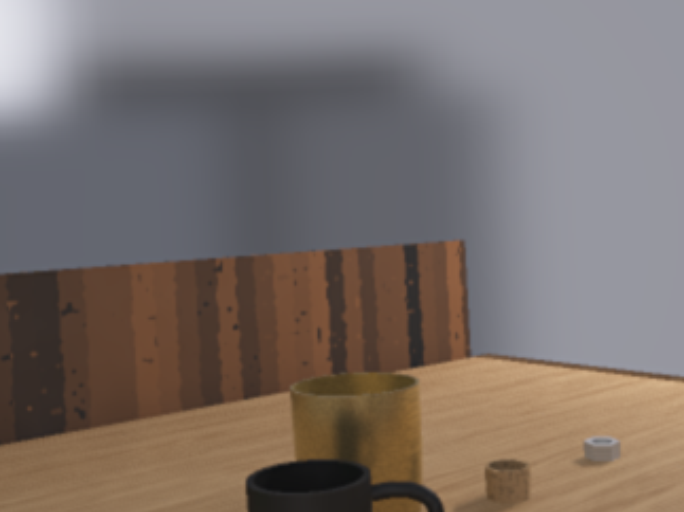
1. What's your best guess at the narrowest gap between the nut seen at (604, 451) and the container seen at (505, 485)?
About 9.9 centimeters
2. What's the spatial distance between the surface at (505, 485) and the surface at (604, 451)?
About 13.5 centimeters
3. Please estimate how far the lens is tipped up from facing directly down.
About 88°
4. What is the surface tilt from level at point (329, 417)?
About 90°
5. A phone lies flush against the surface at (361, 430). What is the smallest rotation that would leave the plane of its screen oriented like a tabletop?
About 89°
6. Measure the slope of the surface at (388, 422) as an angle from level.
About 89°
